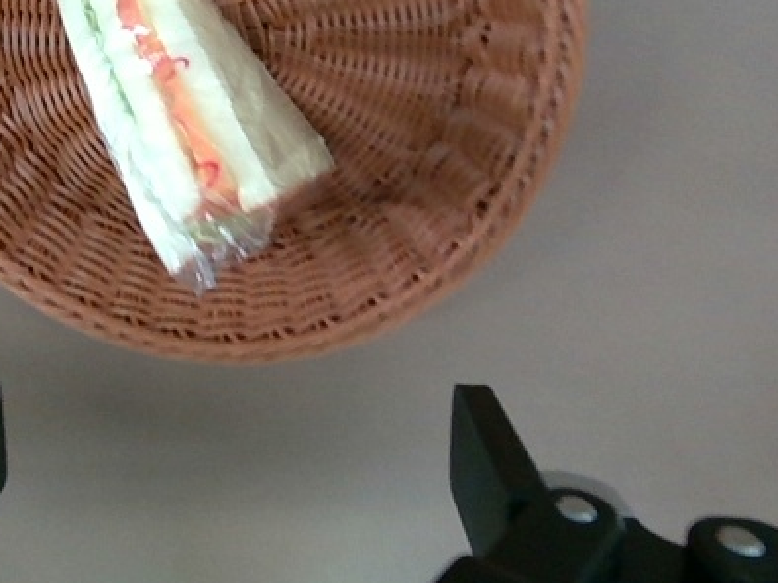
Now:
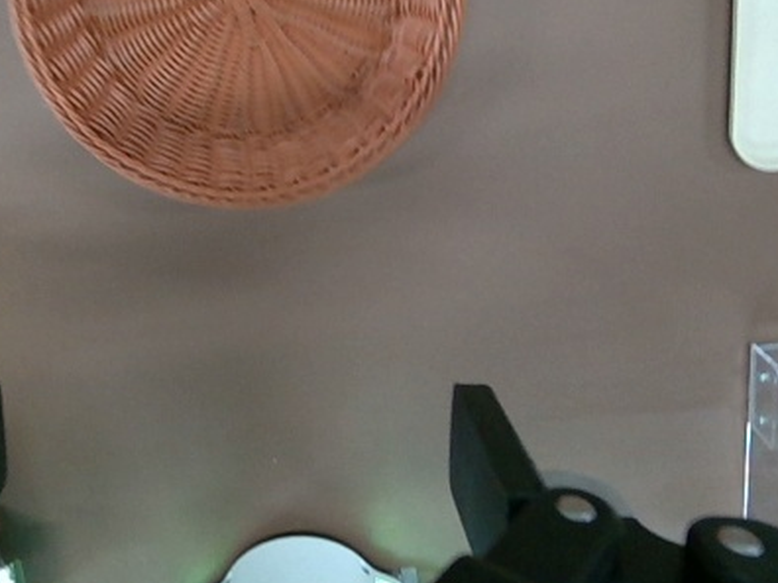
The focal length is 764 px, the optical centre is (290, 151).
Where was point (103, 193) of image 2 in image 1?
[2, 291]
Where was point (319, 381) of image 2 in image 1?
[279, 554]
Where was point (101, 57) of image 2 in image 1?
[5, 113]
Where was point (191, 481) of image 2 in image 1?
out of view
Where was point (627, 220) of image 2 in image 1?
[731, 407]
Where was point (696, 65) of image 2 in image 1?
out of view
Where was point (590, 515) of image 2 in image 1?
on the gripper
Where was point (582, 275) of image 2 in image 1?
[655, 468]
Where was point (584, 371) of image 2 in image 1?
hidden
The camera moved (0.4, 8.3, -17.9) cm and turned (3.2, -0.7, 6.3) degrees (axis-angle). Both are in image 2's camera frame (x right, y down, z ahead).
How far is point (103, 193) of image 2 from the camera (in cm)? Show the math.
Same point in image 1: (2, 291)
Lens distortion: small
Corrected for the turn = (2, 291) rotated by (-3.2, 0.7, -6.3) degrees = (28, 365)
Shift in y = 365 - 193 = 172 px
Pixels from centre = 365 - 151 = 214 px
Depth = (focal length · move down - pixels from centre · move ahead) / shift = (764 · 8.3 - 214 · (-17.9)) / 172 = (6341.2 - (-3830.6)) / 172 = 10171.8 / 172 = 59.1 cm
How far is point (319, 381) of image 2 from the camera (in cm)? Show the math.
Same point in image 1: (279, 554)
Lens distortion: small
Corrected for the turn = (279, 554) rotated by (-3.2, 0.7, -6.3) degrees = (336, 608)
Shift in y = 608 - 381 = 227 px
Pixels from centre = 608 - 151 = 457 px
Depth = (focal length · move down - pixels from centre · move ahead) / shift = (764 · 8.3 - 457 · (-17.9)) / 227 = (6341.2 - (-8180.3)) / 227 = 14521.5 / 227 = 64.0 cm
